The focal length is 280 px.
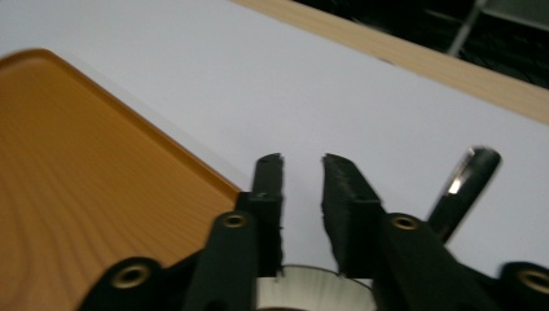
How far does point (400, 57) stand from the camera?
353mm

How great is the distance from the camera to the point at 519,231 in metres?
0.205

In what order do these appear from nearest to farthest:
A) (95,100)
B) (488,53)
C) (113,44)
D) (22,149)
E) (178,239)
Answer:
(178,239) → (22,149) → (95,100) → (113,44) → (488,53)

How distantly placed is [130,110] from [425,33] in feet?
5.567

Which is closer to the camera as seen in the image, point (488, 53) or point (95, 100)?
point (95, 100)

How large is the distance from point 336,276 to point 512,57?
181.8 cm

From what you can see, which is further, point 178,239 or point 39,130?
point 39,130

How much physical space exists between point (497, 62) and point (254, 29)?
157.3 cm

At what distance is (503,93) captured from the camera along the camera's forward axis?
0.313 metres

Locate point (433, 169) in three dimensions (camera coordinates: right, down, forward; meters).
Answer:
(0.136, 0.012, 0.239)

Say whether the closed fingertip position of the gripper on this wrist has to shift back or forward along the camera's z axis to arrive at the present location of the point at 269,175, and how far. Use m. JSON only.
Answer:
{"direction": "back", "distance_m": 0.023}

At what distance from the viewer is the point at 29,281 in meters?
0.188

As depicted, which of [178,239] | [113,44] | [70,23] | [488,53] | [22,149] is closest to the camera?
[178,239]

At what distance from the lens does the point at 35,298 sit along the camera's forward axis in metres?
0.182

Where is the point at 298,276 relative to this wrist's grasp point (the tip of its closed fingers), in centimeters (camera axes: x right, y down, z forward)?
(0.5, 6.4, 5.2)

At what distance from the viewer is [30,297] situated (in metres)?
0.183

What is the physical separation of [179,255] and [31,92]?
0.879 feet

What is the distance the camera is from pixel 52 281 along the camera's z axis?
188 millimetres

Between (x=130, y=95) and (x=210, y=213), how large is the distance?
179 mm

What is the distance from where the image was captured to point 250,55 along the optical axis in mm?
343

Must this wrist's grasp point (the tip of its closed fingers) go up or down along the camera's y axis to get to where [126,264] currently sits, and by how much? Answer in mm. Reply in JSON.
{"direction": "down", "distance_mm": 17}

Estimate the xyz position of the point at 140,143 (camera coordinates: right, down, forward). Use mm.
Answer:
(-123, -11, 259)

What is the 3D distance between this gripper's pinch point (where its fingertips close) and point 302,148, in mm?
145

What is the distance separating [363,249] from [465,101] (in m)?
0.285

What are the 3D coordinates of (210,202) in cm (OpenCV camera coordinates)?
(-5.0, 3.7, 22.0)

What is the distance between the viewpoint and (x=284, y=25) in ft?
1.255

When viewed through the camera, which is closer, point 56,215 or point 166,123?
point 56,215
